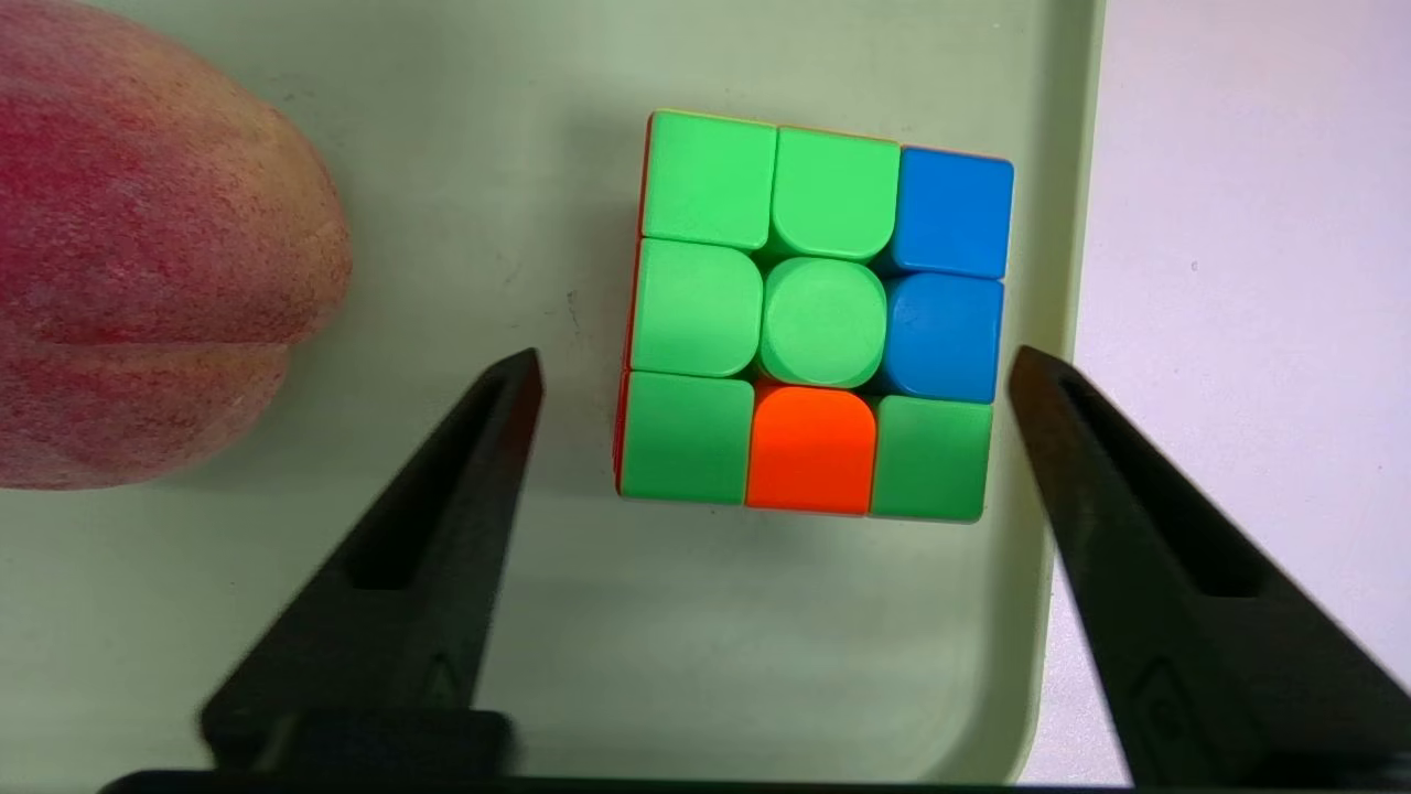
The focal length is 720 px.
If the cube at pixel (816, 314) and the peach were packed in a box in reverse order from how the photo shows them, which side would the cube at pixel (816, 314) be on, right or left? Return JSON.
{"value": "left"}
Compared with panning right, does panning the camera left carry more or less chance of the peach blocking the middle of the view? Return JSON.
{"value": "more"}
